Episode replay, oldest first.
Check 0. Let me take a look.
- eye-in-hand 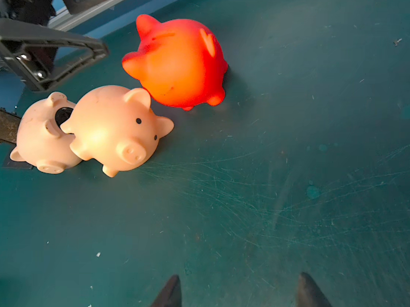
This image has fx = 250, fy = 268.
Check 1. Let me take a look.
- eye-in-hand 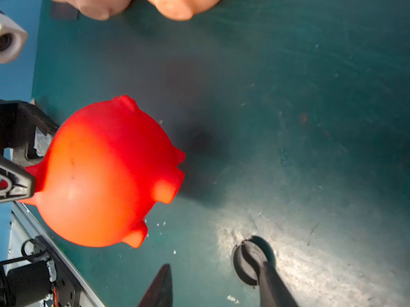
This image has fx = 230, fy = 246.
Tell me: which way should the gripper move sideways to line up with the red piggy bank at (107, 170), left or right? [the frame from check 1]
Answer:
left
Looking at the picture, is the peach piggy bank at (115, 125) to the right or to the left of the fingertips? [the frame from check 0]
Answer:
left
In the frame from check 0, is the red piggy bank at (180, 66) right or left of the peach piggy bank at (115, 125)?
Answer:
right
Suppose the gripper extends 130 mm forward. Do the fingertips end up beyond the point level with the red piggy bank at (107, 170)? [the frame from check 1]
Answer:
Yes.
